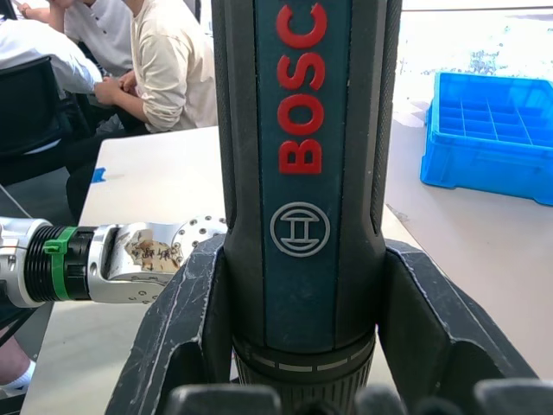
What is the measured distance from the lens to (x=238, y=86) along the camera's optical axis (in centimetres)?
6.3

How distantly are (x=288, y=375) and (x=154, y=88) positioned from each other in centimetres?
100.6

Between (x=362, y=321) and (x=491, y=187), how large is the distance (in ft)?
1.503

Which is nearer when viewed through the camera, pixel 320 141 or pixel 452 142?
pixel 320 141

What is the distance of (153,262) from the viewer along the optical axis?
0.245 metres

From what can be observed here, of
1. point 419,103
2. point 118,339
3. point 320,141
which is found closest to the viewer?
point 320,141

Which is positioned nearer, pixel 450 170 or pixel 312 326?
pixel 312 326

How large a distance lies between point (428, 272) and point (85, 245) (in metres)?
0.247

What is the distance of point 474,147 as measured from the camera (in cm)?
42.3

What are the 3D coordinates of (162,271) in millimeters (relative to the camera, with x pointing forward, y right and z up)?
(242, -84, -48)

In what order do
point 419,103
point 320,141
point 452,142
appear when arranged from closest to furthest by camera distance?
point 320,141
point 452,142
point 419,103

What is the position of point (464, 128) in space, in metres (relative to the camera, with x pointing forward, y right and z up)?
(0.532, 0.292, 0.121)

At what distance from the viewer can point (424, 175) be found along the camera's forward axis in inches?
18.61

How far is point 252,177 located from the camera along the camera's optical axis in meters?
0.067

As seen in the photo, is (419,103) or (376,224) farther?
(419,103)

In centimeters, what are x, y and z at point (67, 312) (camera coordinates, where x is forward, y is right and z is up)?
(31.3, -19.8, -10.1)

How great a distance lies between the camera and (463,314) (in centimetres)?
6.0

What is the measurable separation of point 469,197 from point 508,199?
50mm

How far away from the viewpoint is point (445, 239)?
1.262 ft

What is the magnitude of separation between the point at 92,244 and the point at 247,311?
21.1 centimetres

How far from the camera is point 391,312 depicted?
2.96 inches

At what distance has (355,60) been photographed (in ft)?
0.195

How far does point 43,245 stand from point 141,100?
0.909 m
